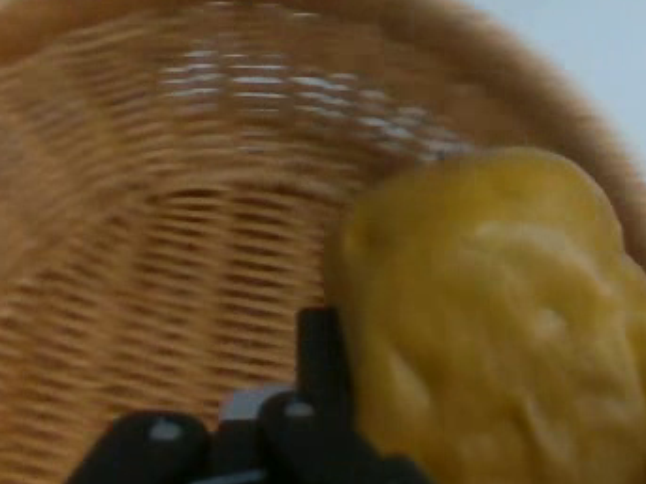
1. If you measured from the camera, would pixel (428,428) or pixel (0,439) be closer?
pixel (428,428)
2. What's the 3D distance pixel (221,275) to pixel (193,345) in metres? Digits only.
0.022
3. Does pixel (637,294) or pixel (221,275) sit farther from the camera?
pixel (221,275)
